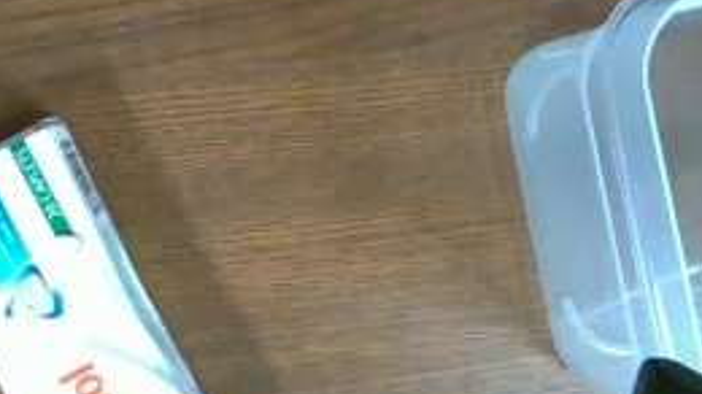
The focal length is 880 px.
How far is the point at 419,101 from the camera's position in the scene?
29.7 cm

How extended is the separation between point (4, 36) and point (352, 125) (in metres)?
0.118

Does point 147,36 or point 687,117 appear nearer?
point 147,36

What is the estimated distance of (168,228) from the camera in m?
0.283

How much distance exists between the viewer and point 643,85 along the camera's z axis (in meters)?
0.208

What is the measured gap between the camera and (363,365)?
0.300m

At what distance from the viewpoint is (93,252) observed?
0.814 ft

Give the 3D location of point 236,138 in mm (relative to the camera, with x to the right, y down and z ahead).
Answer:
(-38, -19, 286)

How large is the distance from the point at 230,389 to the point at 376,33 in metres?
0.126

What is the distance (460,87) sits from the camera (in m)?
0.299

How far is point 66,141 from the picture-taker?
0.252m

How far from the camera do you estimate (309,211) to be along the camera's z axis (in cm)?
29.2

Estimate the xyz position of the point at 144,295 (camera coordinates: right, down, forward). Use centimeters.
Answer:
(-6.4, 3.0, 26.7)

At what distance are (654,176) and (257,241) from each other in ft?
0.417

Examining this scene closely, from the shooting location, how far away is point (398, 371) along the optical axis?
0.302m

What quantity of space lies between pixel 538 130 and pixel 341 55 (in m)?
0.069

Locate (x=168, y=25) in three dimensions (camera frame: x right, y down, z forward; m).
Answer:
(-0.060, -0.056, 0.278)

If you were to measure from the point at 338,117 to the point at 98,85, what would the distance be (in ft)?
0.261

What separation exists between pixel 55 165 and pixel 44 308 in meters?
0.041
